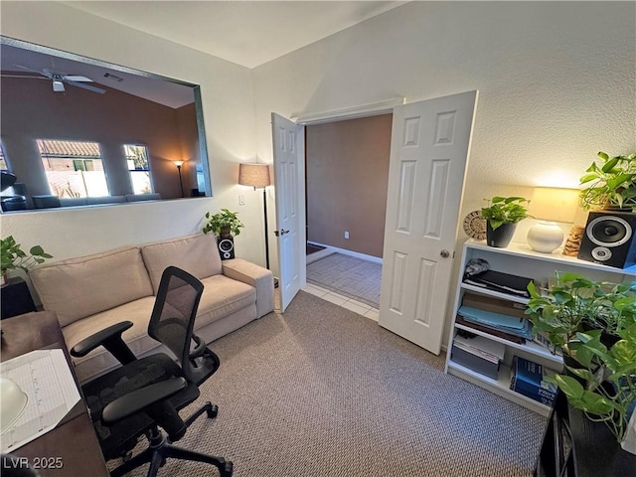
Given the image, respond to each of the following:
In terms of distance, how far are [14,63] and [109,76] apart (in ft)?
1.75

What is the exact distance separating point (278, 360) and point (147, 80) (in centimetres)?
276

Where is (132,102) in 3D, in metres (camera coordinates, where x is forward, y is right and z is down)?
(2.29, -1.67, -1.22)

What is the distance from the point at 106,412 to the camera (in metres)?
0.85

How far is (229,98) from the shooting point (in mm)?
2873

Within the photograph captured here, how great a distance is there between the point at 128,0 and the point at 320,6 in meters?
1.37

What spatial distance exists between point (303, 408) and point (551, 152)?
7.33 ft

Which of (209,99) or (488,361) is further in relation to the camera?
(209,99)

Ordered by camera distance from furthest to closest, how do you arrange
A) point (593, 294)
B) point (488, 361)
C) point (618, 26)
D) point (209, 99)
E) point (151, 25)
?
point (209, 99), point (151, 25), point (488, 361), point (618, 26), point (593, 294)

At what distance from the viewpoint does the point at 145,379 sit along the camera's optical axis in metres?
1.24

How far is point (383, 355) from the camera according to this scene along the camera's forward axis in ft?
7.04

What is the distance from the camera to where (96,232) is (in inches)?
85.5

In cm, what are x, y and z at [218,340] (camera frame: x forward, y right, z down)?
(229, -90, 92)

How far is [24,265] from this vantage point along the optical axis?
1858 mm

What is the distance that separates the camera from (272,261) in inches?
136

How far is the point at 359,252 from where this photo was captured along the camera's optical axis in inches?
178

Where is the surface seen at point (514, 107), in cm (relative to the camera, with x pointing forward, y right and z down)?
(160, 124, -82)

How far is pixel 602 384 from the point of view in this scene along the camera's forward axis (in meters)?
1.00

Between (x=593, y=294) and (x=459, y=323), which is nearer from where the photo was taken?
(x=593, y=294)

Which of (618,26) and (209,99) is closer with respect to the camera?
(618,26)

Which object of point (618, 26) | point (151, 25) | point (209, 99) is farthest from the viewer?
point (209, 99)

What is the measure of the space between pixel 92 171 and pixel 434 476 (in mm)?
3184

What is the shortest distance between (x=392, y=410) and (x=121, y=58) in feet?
11.2
